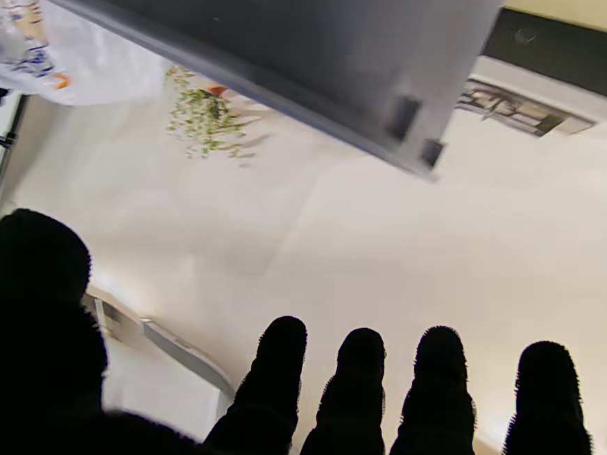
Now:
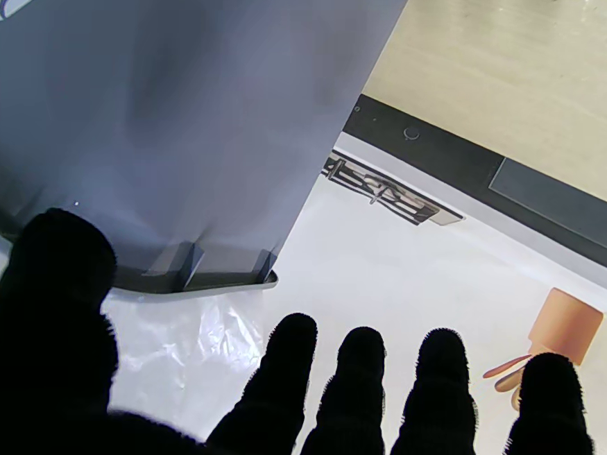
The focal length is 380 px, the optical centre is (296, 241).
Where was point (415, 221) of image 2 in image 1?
[537, 134]
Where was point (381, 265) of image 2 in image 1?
[500, 187]
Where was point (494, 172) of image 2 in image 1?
out of view
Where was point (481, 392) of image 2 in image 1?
out of view
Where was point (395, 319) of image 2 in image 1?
[520, 243]
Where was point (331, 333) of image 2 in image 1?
[446, 264]
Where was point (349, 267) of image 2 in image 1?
[462, 192]
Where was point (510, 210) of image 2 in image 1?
out of view
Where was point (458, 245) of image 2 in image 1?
[592, 155]
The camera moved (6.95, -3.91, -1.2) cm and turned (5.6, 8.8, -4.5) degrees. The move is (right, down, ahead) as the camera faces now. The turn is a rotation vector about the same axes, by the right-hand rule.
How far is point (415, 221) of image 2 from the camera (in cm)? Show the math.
In image 1: (537, 134)
Lens distortion: small
Without the rotation = (537, 134) rotated by (-5.6, -8.8, 4.5) degrees = (464, 195)
Disparity in x = 464 − 415 = 49 px
Pixels from centre = 464 − 296 = 168 px
Depth = (focal length × move right − pixels from centre × move ahead) / disparity = (380 × 6.95 − 168 × (-1.2)) / 49 = (2641 − (-201.6)) / 49 = 2842.6 / 49 = 58.0 cm
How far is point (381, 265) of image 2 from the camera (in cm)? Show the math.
In image 1: (500, 187)
Lens distortion: small
Without the rotation = (500, 187) rotated by (-5.6, -8.8, 4.5) degrees = (431, 240)
Disparity in x = 431 − 381 = 50 px
Pixels from centre = 431 − 296 = 135 px
Depth = (focal length × move right − pixels from centre × move ahead) / disparity = (380 × 6.95 − 135 × (-1.2)) / 50 = (2641 − (-162)) / 50 = 2803 / 50 = 56.1 cm
